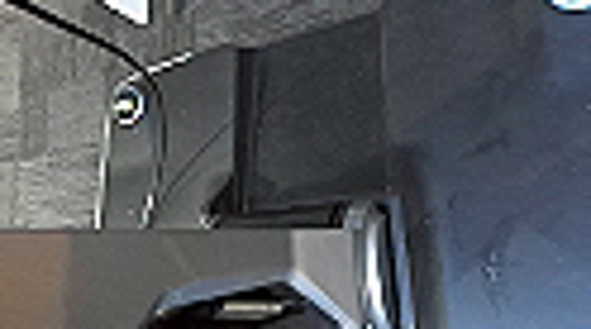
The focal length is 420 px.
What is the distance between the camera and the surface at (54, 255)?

Approx. 0.114 m.

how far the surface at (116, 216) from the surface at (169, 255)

Approx. 0.451 m.

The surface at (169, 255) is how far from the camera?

Approx. 0.155 m.

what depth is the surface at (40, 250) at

Approx. 0.110 m.

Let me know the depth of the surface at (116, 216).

Approx. 0.558 m.

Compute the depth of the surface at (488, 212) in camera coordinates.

Approx. 0.371 m.

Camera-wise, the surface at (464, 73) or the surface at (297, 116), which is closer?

The surface at (464, 73).

